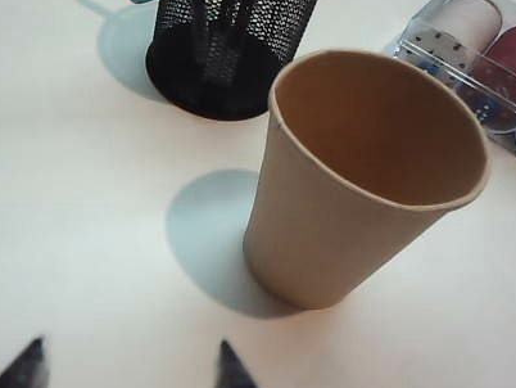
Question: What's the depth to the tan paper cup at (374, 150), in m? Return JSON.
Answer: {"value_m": 0.247}

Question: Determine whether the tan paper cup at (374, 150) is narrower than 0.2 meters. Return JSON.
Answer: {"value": true}

